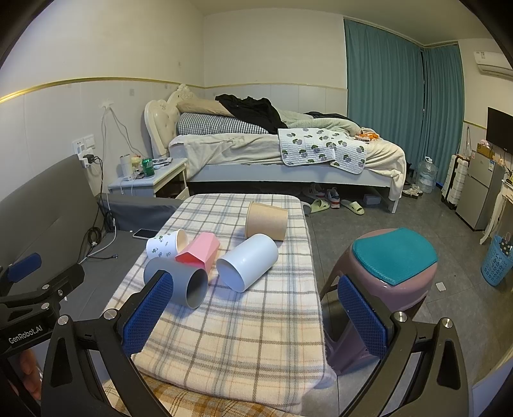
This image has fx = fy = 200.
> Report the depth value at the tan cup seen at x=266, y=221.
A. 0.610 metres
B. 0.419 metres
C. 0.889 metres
B.
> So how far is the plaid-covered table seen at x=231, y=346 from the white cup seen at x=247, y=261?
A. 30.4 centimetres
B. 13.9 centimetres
B.
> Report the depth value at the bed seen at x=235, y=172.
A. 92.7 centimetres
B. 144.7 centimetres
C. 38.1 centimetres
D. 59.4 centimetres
B.
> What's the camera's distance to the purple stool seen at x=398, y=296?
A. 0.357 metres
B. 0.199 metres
A.
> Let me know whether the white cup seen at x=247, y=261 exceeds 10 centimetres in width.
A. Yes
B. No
B.
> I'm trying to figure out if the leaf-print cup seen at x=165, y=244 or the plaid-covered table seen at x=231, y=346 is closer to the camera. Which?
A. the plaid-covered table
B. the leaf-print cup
A.
